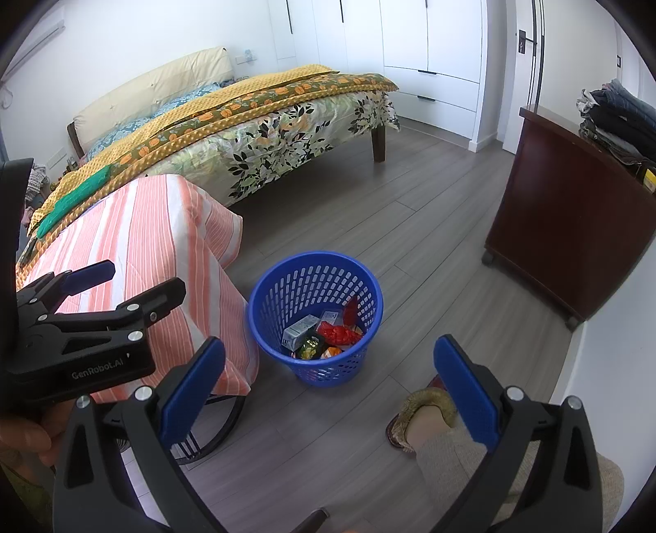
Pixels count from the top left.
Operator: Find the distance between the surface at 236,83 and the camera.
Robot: 1.085 m.
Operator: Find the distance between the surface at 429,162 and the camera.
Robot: 1.316 m.
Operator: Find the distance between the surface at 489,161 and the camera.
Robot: 1.324 m.
